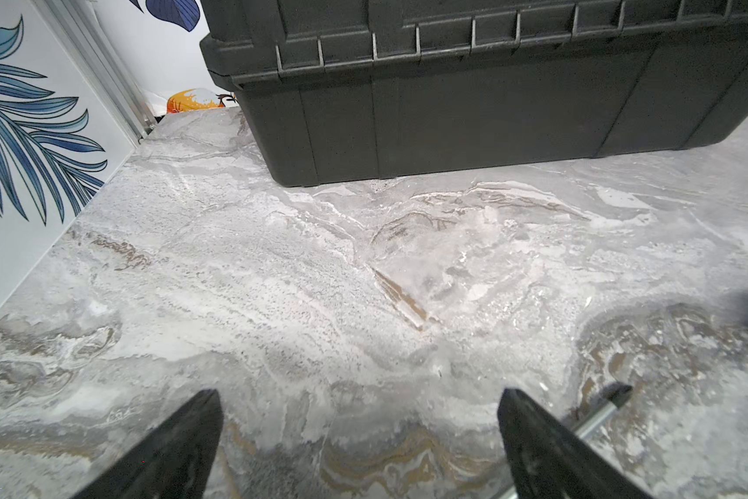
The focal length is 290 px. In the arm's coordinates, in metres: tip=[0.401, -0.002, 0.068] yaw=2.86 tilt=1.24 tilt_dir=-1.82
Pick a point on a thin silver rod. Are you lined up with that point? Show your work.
Thin silver rod: pixel (598, 417)
Where the gripper would land if lowered vertically: (372, 448)
Error right in the image: about 0.103 m
Error up in the image: about 0.009 m
Image right, in the arm's axes = (cos(yaw), sin(yaw)) = (cos(2.86), sin(2.86)) = (-0.961, 0.278)
Image up, in the arm's axes = (-sin(yaw), cos(yaw)) = (-0.278, -0.961)
Move = error right * image right + error up * image up = 0.103 * (-0.961, 0.278) + 0.009 * (-0.278, -0.961) = (-0.101, 0.020) m
Target = tip + move = (0.401, -0.002) + (-0.101, 0.020) = (0.300, 0.018) m
Length of the move = sqrt((-0.101)^2 + 0.020^2) = 0.103 m
Lined up (within 0.02 m)? 0.103 >= 0.02, so no
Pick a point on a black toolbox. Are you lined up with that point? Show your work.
Black toolbox: pixel (448, 107)
Where the gripper would land if lowered vertically: (372, 448)
Error right in the image: about 0.059 m
Error up in the image: about 0.171 m
Image right, in the arm's axes = (cos(yaw), sin(yaw)) = (cos(2.86), sin(2.86)) = (-0.961, 0.278)
Image up, in the arm's axes = (-sin(yaw), cos(yaw)) = (-0.278, -0.961)
Move = error right * image right + error up * image up = 0.059 * (-0.961, 0.278) + 0.171 * (-0.278, -0.961) = (-0.104, -0.148) m
Target = tip + move = (0.401, -0.002) + (-0.104, -0.148) = (0.297, -0.150) m
Length of the move = sqrt((-0.104)^2 + (-0.148)^2) = 0.181 m
Lined up (within 0.02 m)? 0.181 >= 0.02, so no
